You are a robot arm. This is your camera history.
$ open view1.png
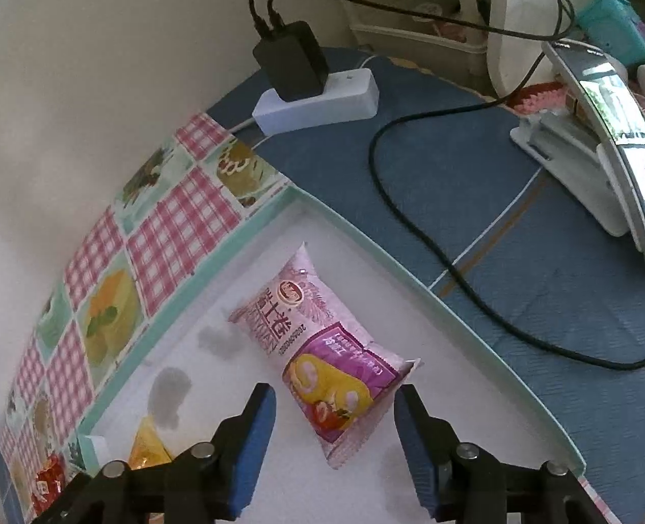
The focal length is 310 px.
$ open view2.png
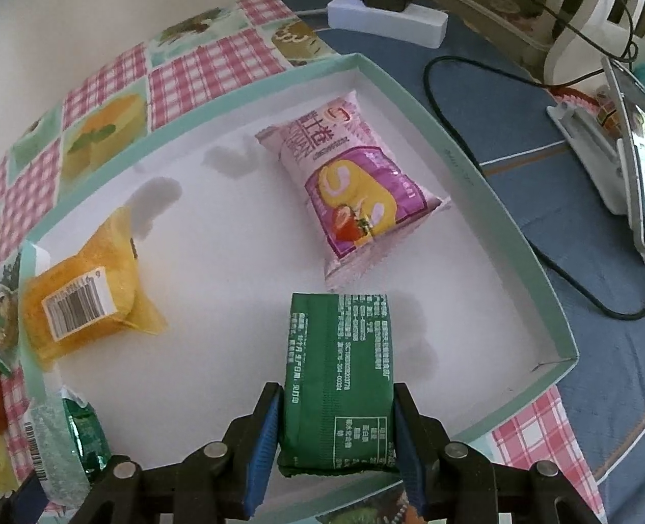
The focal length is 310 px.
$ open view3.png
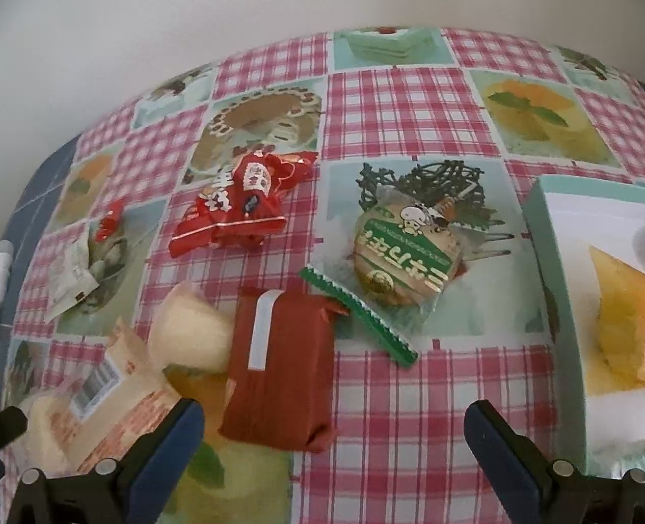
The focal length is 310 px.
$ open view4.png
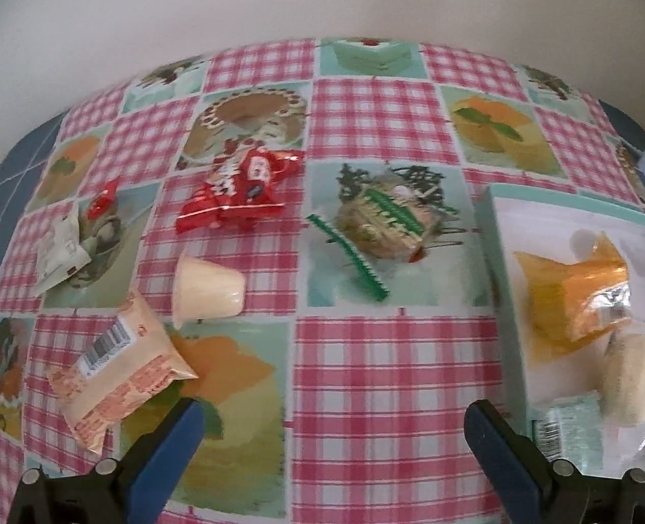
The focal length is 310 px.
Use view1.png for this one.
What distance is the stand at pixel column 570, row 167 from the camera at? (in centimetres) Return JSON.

{"answer_cm": 16.3}

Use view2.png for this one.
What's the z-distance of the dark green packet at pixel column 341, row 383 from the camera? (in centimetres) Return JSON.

{"answer_cm": 10.4}

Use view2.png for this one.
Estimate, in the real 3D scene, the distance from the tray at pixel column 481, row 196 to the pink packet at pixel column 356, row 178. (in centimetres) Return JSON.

{"answer_cm": 6.7}

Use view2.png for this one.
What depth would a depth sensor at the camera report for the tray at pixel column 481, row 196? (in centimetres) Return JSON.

{"answer_cm": 14.6}

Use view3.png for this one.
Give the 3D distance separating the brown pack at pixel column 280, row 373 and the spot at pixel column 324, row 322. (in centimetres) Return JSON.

{"answer_cm": 2.7}

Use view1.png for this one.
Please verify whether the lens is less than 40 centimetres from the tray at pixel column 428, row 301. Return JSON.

{"answer": true}

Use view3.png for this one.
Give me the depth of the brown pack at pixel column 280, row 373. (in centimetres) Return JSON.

{"answer_cm": 11.9}

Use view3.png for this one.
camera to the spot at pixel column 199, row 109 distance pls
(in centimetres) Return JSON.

{"answer_cm": 28.6}

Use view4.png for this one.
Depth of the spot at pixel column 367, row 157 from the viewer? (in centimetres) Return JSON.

{"answer_cm": 23.5}

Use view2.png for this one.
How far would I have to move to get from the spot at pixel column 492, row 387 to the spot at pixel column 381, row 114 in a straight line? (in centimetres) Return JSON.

{"answer_cm": 18.1}

